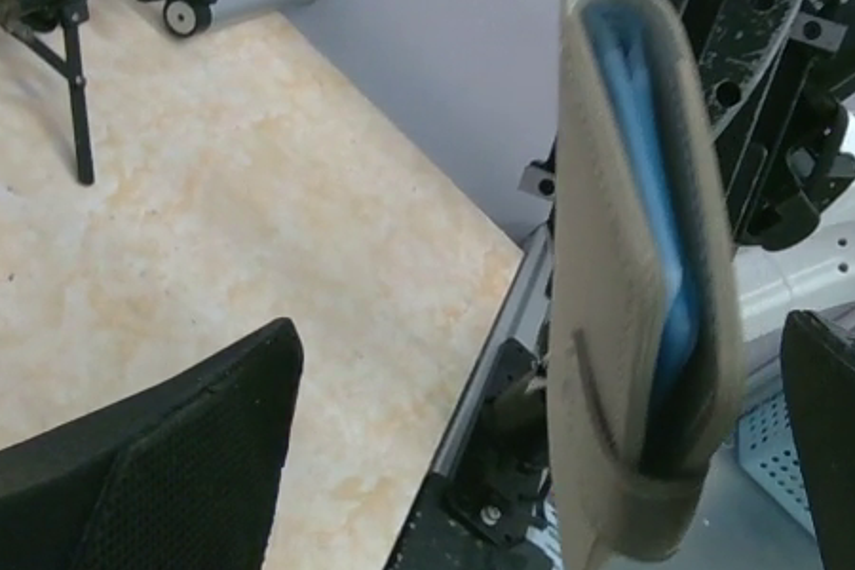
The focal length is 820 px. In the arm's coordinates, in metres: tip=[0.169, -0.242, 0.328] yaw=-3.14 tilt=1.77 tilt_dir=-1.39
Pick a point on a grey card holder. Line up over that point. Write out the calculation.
Grey card holder: at (629, 481)
Going straight down, the gripper lands: below the picture
Gap right in the picture ≈ 0.005 m
Gap up in the picture ≈ -0.037 m (as if seen from straight overhead; perspective puts the point's pixel above the landing spot)
Picture right, in the arm's axes = (cos(yaw), sin(yaw)) = (cos(-3.14), sin(-3.14)) = (-1.000, -0.002)
Picture up, in the arm's axes = (-sin(yaw), cos(yaw)) = (0.002, -1.000)
Move = gap right · picture right + gap up · picture up = 0.005 · (-1.000, -0.002) + (-0.037) · (0.002, -1.000) = (-0.005, 0.037) m
Target = tip + move = (0.169, -0.242) + (-0.005, 0.037) = (0.164, -0.205) m
Distance to move = √((-0.005)² + 0.037²) = 0.037 m
Lined up already (within 0.02 m)? 0.037 ≥ 0.02, so no
